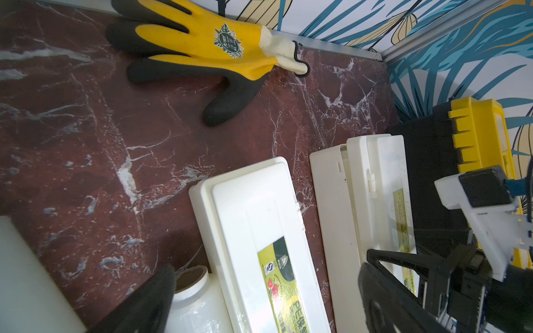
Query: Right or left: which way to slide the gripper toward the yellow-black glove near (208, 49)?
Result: In the photo, the yellow-black glove near (208, 49) is found to the left of the gripper.
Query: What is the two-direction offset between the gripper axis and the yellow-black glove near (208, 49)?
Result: To center the yellow-black glove near (208, 49) on the tool axis, the gripper moves 68 mm to the left and 104 mm up.
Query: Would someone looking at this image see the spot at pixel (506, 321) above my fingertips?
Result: No.
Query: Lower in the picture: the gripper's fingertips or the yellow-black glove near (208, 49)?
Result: The gripper's fingertips are lower in the picture.
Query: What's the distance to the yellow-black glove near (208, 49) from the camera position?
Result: From where the picture was taken, the yellow-black glove near (208, 49) is about 220 mm away.
